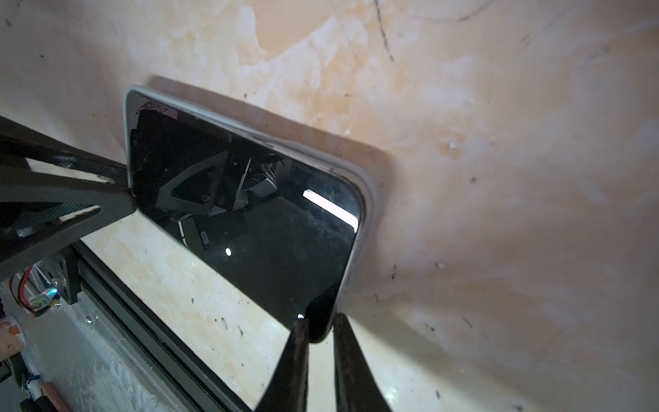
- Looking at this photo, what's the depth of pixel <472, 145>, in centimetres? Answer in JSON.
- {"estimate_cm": 7.1}
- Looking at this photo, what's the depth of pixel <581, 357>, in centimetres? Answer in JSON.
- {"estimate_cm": 7.0}
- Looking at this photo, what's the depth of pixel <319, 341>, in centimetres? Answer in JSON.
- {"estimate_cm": 10.1}
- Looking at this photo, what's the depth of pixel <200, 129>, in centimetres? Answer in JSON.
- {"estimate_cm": 10.7}
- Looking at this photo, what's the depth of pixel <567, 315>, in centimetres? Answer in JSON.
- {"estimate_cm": 7.0}
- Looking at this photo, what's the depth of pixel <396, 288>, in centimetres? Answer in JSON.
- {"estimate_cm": 9.2}
